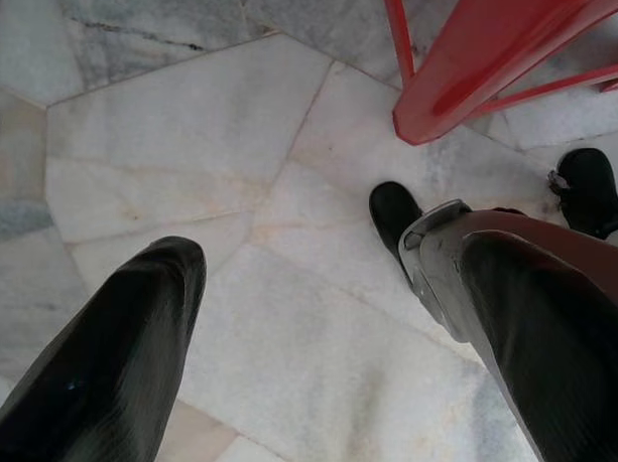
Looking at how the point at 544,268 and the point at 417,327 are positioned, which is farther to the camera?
the point at 417,327

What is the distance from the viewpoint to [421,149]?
0.628 meters

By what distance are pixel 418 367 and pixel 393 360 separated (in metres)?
0.042

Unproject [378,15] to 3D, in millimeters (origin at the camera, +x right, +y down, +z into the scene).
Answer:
(103, -319, 603)

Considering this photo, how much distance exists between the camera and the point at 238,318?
0.685 metres

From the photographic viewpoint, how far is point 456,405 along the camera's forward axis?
26.36 inches

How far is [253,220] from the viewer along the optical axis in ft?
2.172

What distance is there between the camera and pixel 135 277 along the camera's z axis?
7.3 centimetres

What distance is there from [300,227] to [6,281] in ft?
1.763

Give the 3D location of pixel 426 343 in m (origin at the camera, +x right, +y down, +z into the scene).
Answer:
(0.189, 0.181, 0.660)

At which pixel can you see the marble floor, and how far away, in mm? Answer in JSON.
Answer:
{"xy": [183, 137], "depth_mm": 655}

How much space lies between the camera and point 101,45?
0.648m

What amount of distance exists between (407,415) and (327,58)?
0.586 metres

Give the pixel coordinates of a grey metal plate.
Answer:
(438, 260)

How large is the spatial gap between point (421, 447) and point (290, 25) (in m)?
0.711

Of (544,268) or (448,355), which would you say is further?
(448,355)

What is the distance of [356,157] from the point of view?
2.087ft

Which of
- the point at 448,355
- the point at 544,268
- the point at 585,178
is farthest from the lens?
the point at 448,355

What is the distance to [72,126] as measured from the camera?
0.672 m
